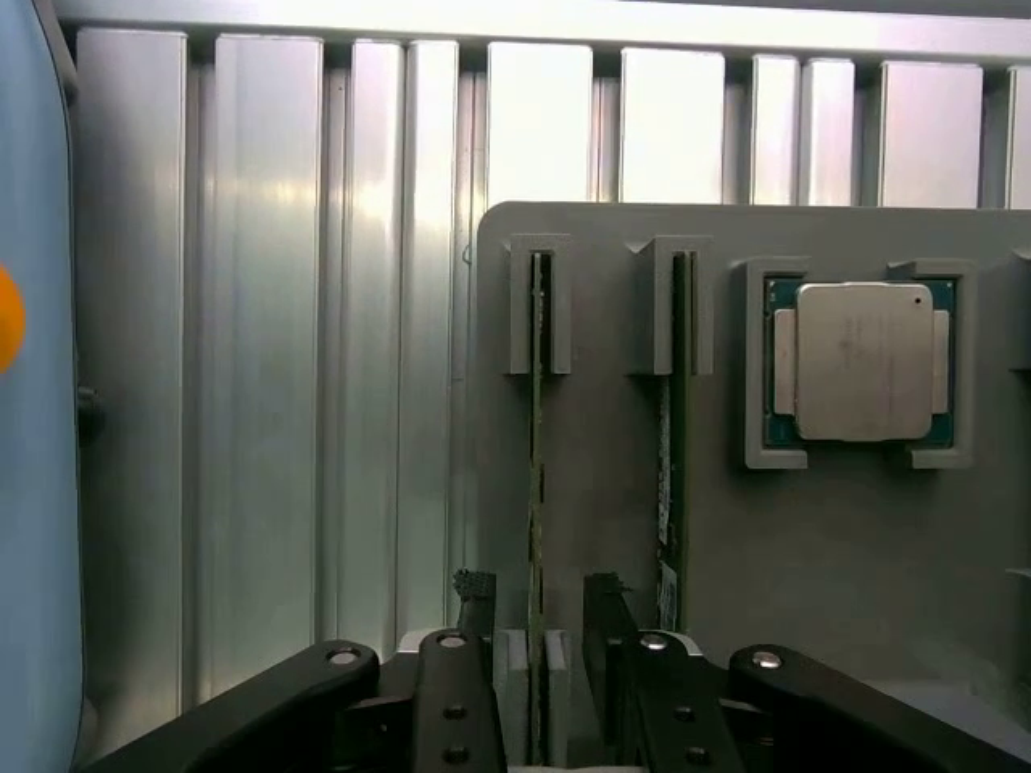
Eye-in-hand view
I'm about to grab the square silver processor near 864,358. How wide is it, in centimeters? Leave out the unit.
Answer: 3.9
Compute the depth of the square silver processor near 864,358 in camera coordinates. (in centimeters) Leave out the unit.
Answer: 17.1
